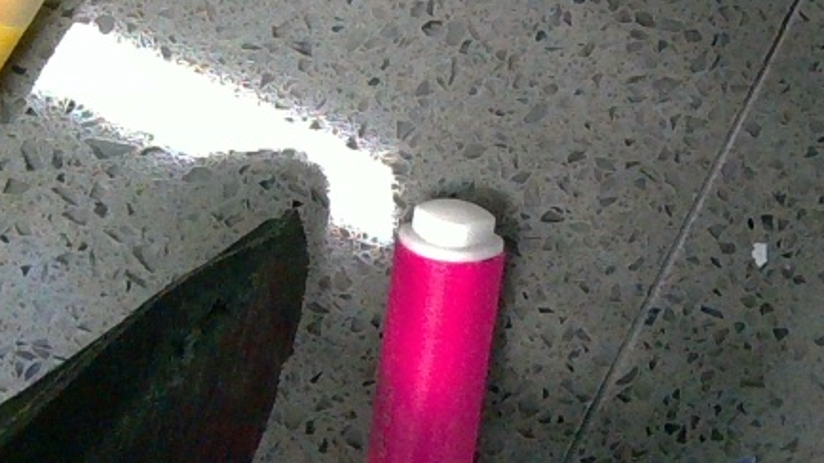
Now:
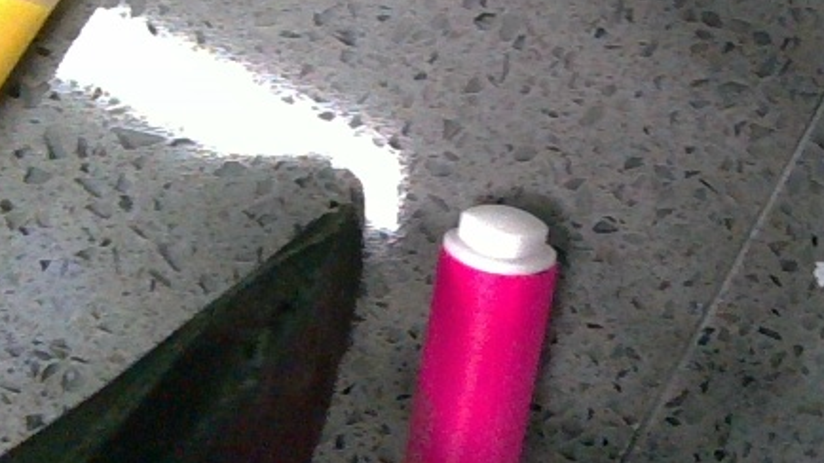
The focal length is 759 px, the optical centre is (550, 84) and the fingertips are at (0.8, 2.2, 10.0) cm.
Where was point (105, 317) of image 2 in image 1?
[84, 317]
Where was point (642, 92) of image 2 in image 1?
[582, 89]
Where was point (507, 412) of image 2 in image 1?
[463, 394]
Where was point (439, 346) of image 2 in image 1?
[397, 333]
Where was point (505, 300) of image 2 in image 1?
[457, 287]
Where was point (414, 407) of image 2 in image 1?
[377, 392]
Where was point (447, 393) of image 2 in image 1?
[405, 378]
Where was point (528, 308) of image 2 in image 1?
[479, 294]
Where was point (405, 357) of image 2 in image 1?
[369, 345]
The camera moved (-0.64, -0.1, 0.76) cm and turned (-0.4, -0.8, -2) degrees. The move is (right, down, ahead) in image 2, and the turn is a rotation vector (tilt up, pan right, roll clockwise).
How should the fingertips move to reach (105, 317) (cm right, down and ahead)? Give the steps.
Same point in image 1: (84, 317)
Lens distortion: small
Without the rotation = (84, 317) rotated by (0.4, 0.8, 2) degrees = (92, 293)
Parallax in y = 293 - 317 = -24 px
Pixels from centre = 293 - 84 = 209 px
Depth = (focal length * move down - pixels from centre * move ahead) / parallax = (759 * (-0.1) - 209 * 0.76) / (-24) = (-75.9 - 158.84) / (-24) = -234.74 / (-24) = 9.8 cm
Right of the camera = (x - centre x) * depth / focal length = (105 - 550) * 9.8 / 759 = -5.7 cm
Down from the camera = (y - centre y) * depth / focal length = (317 - 84) * 9.8 / 759 = 3.0 cm
From the fingertips = (right, down, depth) - fingertips = (-5.7, 3.0, 9.8) - (0.8, 2.2, 10.0) = (-6.5, 0.8, -0.2) cm
Would closing now pinch that exact spot? no
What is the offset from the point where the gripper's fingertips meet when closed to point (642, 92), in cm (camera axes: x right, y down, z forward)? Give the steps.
Same point in image 1: (582, 89)
Lens distortion: small
Without the rotation = (582, 89) rotated by (0.4, 0.8, 2) degrees = (593, 85)
Parallax in x = 593 - 642 = -49 px
Pixels from centre = 593 - 550 = 43 px
Depth = (focal length * move right - pixels from centre * move ahead) / parallax = (759 * (-0.64) - 43 * 0.76) / (-49) = (-485.76 - 32.68) / (-49) = -518.44 / (-49) = 10.6 cm
Right of the camera = (x - centre x) * depth / focal length = (642 - 550) * 10.6 / 759 = 1.3 cm
Down from the camera = (y - centre y) * depth / focal length = (92 - 84) * 10.6 / 759 = 0.1 cm
From the fingertips = (right, down, depth) - fingertips = (1.3, 0.1, 10.6) - (0.8, 2.2, 10.0) = (0.5, -2.1, 0.6) cm
Would closing now pinch that exact spot? no
